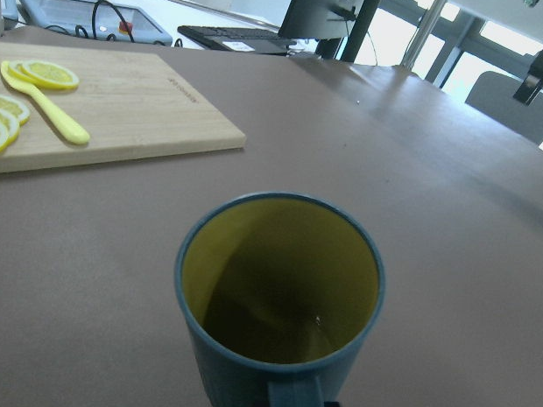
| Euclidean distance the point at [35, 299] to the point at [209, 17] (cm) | 135 |
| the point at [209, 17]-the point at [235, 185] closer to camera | point at [235, 185] |
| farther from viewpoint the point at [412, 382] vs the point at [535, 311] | point at [535, 311] |
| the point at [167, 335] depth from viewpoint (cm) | 27 |
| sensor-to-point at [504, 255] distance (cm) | 54 |
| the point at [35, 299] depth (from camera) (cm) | 26 |
